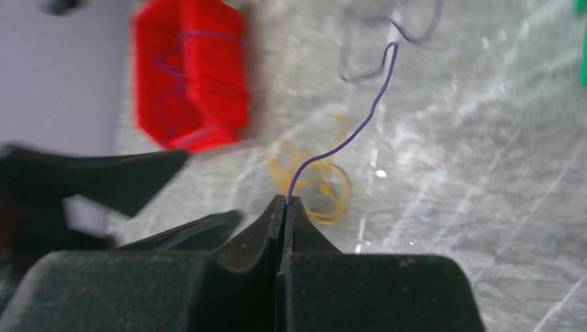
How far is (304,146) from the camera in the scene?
0.304 m

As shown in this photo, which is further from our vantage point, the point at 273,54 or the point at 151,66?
the point at 151,66

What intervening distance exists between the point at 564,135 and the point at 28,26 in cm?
69.2

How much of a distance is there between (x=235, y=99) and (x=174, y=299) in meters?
0.322

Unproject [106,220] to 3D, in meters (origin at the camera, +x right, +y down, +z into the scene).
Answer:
(-0.390, 0.115, 0.605)

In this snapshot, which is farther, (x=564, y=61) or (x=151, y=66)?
(x=151, y=66)

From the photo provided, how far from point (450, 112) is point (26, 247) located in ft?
0.970

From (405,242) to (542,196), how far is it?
96 millimetres

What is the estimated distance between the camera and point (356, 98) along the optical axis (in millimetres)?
273

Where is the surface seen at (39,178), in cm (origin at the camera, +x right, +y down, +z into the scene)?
(-17.6, 1.0, 20.2)

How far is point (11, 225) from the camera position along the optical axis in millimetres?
169

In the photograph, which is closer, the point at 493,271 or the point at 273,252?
the point at 273,252

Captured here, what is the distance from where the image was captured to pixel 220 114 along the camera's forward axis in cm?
31.4

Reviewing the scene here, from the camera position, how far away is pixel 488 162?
0.210 m

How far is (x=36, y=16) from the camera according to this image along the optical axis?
479mm

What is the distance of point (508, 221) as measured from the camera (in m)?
0.201

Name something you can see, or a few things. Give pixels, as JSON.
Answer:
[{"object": "thin purple wire", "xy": [363, 124]}]

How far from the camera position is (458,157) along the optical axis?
0.222 meters
